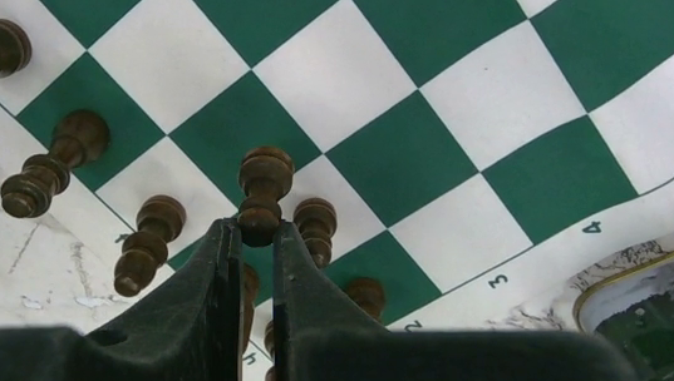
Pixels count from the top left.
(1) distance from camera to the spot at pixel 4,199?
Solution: Somewhere near 134 mm.
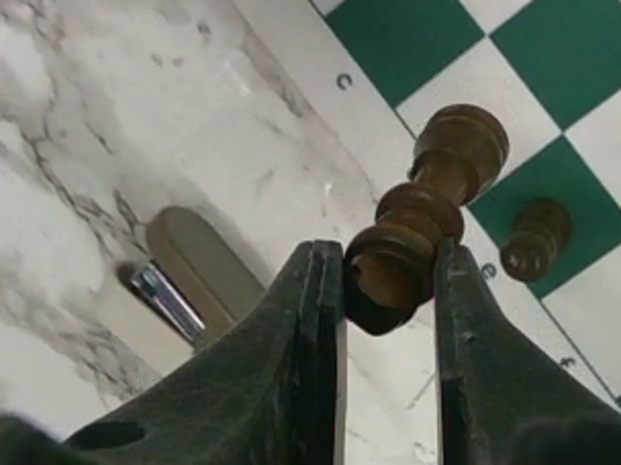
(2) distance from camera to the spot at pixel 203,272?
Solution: Somewhere near 282 mm.
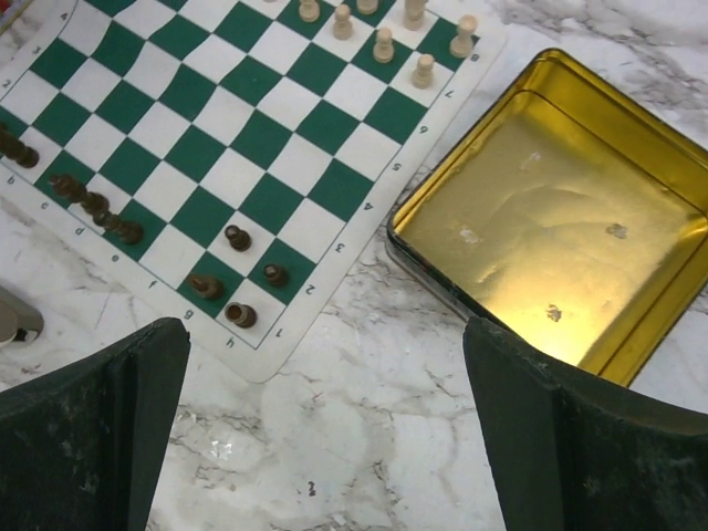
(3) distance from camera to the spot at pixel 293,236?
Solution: Somewhere near 352 mm.
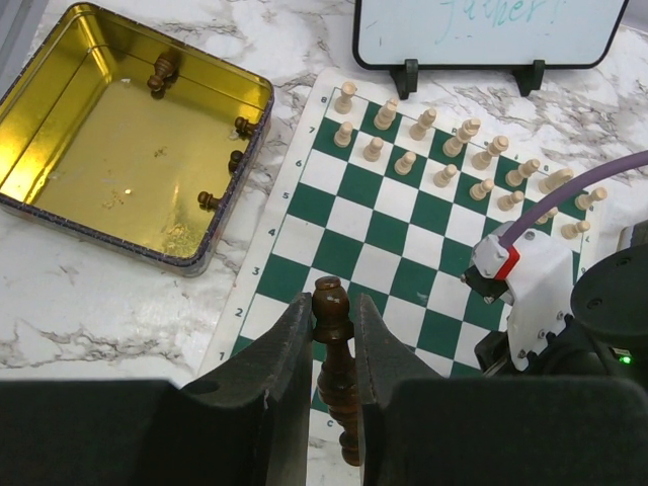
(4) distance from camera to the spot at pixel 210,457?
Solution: Somewhere near 47 mm.
